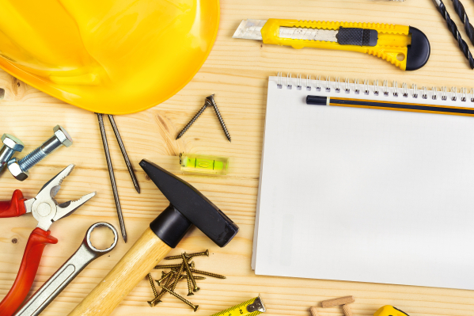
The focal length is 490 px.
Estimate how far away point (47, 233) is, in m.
0.37
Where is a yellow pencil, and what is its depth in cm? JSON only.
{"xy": [401, 106], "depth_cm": 38.0}
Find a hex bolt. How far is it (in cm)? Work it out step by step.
Location: (39, 154)
Edge pixels: (12, 173), (67, 132)
Span in pixels = sqrt((67 - 12)^2 + (173 - 132)^2) = 69 px
Real span ≈ 5.2 cm
Depth = focal length * real span / span in pixels = 490 * 5.2 / 69 = 36.9 cm
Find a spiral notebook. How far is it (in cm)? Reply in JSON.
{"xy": [399, 188], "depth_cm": 38.3}
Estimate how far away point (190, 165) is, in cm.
37.7
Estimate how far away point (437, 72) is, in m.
0.39
